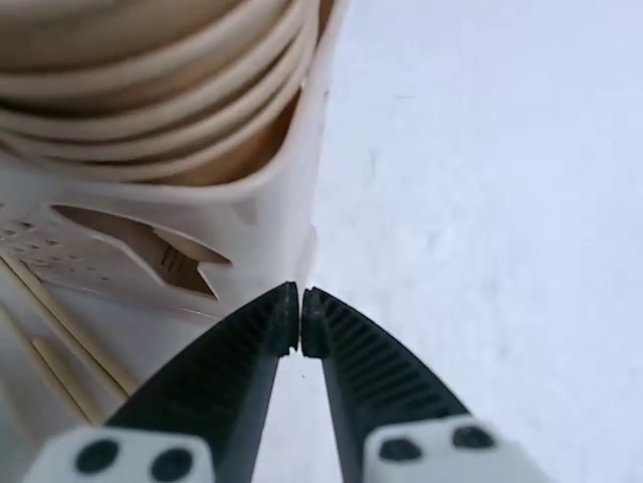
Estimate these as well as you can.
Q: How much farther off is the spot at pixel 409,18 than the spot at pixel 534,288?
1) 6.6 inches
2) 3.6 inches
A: 2
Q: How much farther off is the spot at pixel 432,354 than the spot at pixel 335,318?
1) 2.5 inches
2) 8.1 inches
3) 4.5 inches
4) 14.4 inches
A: 3
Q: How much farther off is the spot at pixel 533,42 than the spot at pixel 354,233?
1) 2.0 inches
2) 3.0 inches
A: 2
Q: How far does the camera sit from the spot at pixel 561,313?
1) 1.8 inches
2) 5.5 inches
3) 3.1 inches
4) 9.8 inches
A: 4
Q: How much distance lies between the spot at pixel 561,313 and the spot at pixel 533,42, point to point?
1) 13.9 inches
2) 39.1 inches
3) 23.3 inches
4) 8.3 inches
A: 4
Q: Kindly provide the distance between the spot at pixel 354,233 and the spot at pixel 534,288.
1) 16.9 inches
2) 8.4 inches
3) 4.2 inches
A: 3
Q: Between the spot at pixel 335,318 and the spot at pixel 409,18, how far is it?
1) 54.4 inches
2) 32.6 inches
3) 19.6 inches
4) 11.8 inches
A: 4
